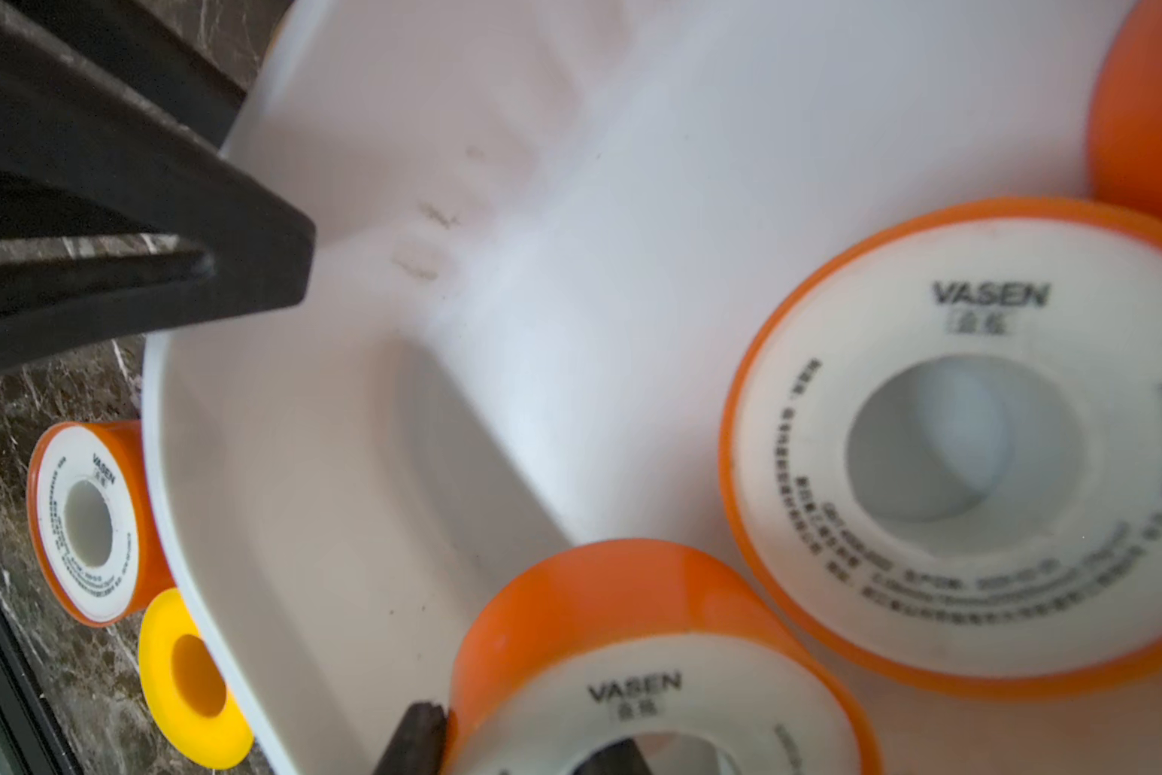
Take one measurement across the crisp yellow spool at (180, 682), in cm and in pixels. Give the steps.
Real size ≈ 5.5 cm
Opposite edges: (145, 614), (225, 768)
Apparent size = √((225 − 145)² + (768 − 614)²) = 174 px
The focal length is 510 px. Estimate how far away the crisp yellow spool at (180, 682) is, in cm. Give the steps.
Depth = focal length × real size / apparent size = 510 × 5.5 / 174 = 16.1 cm
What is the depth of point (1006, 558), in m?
0.079
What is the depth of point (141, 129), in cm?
6.5
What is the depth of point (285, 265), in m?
0.086
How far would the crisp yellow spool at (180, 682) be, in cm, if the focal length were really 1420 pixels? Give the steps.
Depth = focal length × real size / apparent size = 1420 × 5.5 / 174 = 44.9 cm
